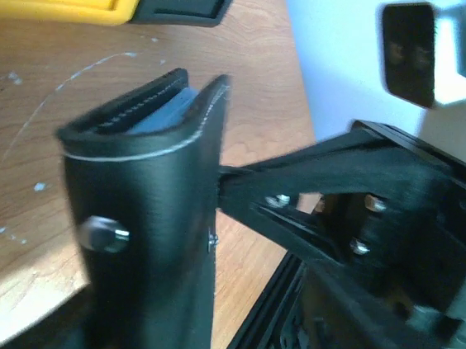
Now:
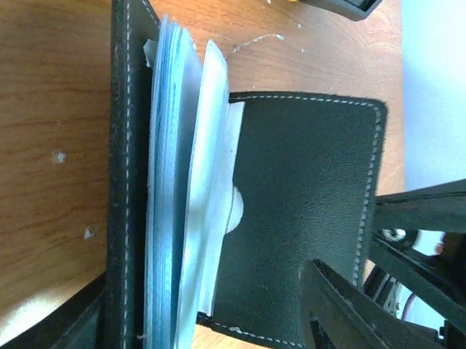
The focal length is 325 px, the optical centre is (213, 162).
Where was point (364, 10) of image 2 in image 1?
[213, 17]
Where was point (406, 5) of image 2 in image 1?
out of view
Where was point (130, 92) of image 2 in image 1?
moved
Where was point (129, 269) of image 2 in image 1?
on the gripper
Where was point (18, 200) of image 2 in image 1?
out of view
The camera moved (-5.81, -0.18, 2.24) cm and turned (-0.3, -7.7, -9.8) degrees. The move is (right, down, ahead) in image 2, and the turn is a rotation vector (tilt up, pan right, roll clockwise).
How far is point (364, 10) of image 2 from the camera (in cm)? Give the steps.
Match in image 1: (213, 17)
Lens distortion: small
Without the rotation = (213, 17) rotated by (0.3, 7.7, 9.8) degrees = (282, 19)
Disparity in x = 282 - 364 = -82 px
Pixels from centre = 282 - 213 = 69 px
Depth = (focal length · move right - pixels from centre · move ahead) / disparity = (325 · (-5.81) - 69 · 2.24) / (-82) = (-1888.25 - 154.56) / (-82) = -2042.81 / (-82) = 24.9 cm
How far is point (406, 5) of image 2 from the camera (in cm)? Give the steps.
Match in image 1: out of view, so can't triangulate
Depth ≈ 58.6 cm
